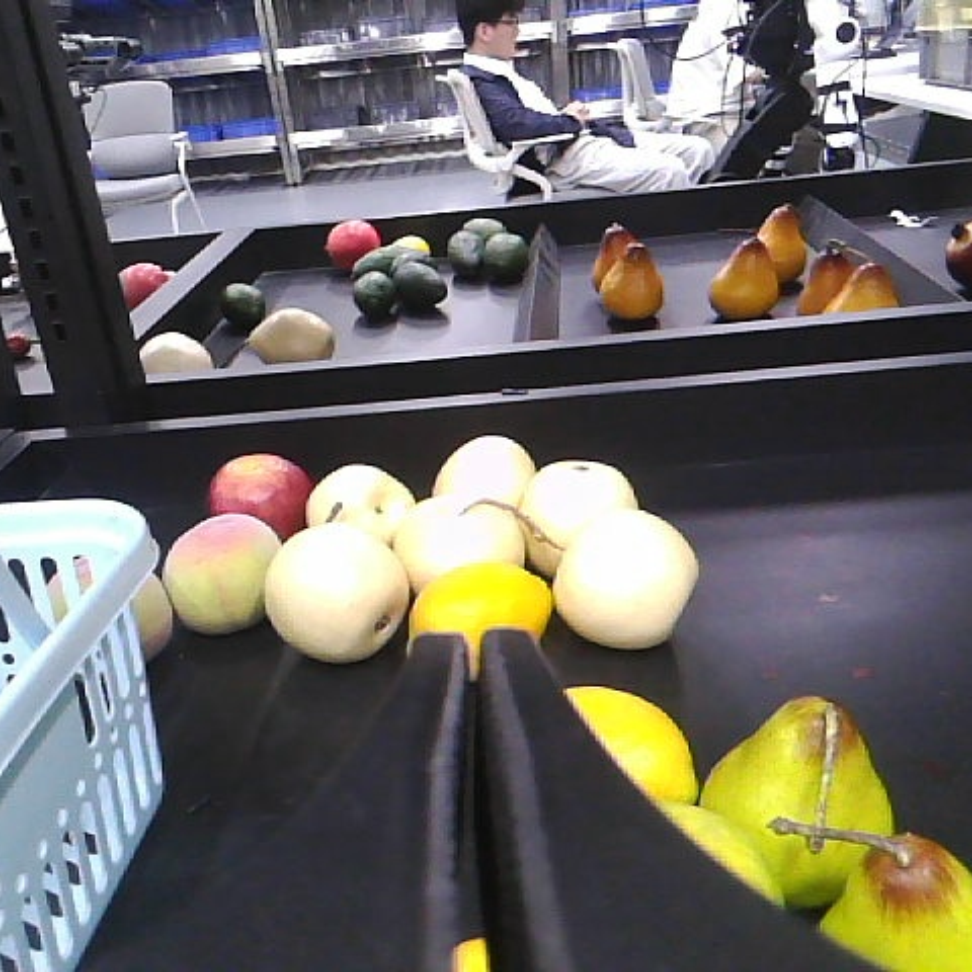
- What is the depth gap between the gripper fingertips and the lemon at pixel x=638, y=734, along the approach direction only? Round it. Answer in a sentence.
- Along the tool axis, the lemon at pixel x=638, y=734 sits beyond the tool tip by 0.26m.
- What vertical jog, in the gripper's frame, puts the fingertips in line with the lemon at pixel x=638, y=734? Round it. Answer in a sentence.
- To bring the jaws onto the lemon at pixel x=638, y=734 vertically in the wrist view, the gripper should travel 0.20m down.
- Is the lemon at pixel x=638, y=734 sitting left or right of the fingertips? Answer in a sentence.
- The lemon at pixel x=638, y=734 is positioned to the gripper's right.
